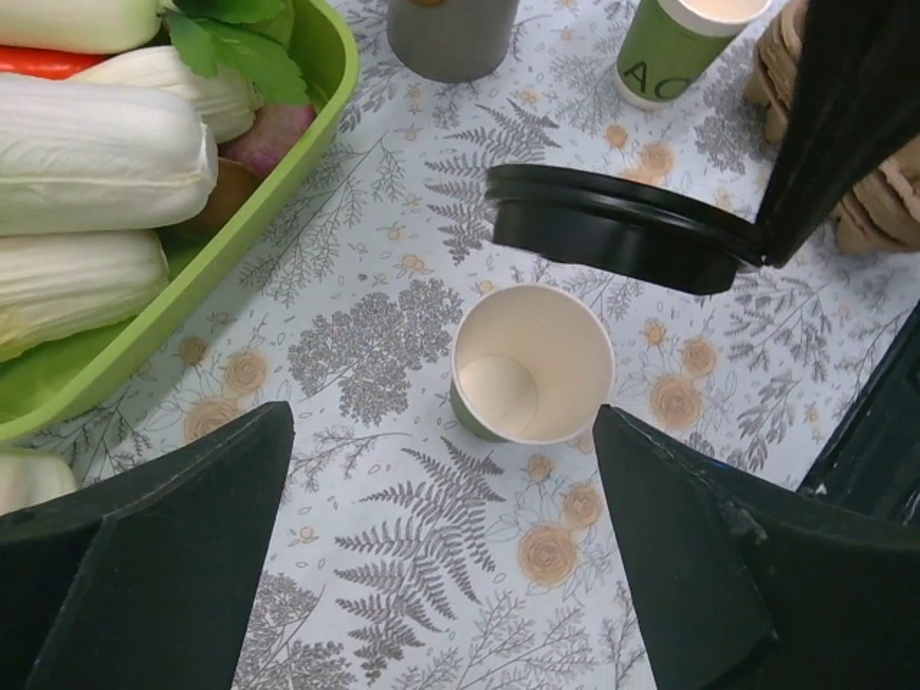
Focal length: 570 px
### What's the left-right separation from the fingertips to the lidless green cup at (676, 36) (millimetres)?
163 to the right

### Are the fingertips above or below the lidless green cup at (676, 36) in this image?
Below.

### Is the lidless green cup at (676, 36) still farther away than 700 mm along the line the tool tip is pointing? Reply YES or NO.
NO.

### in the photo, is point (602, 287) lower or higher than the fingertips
Higher.

